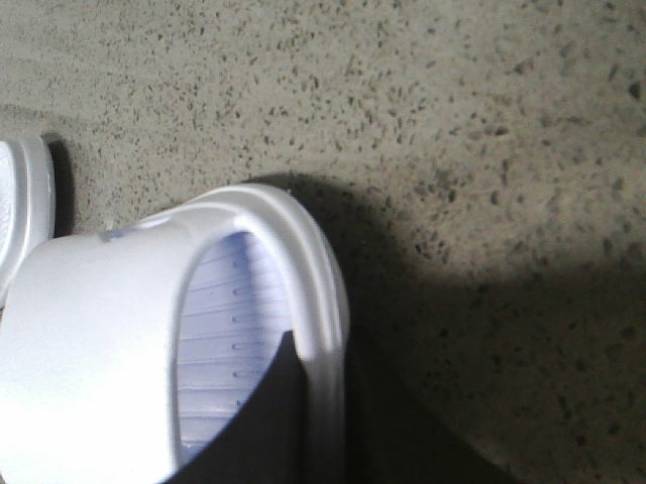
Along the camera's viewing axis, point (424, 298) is 4.9 in out.
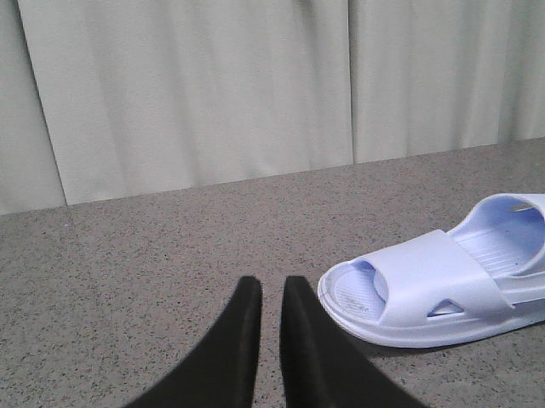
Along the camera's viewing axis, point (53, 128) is 21.3 in out.
